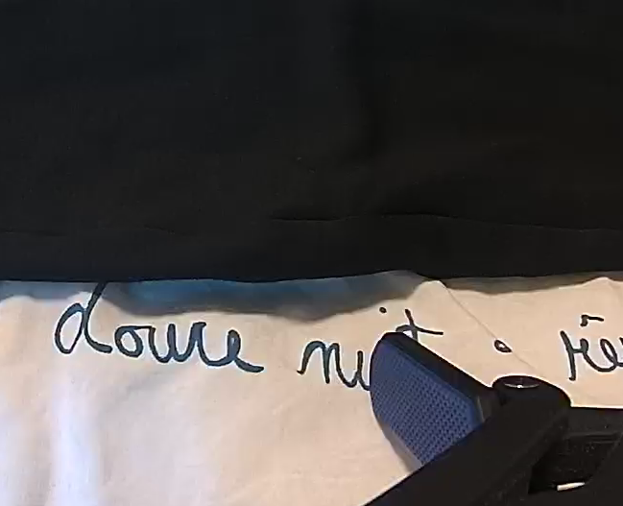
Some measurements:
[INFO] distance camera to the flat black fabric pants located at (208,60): 202 mm
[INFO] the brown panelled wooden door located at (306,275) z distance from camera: not visible
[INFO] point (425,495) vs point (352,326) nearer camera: point (425,495)
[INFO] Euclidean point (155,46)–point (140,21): 12 mm
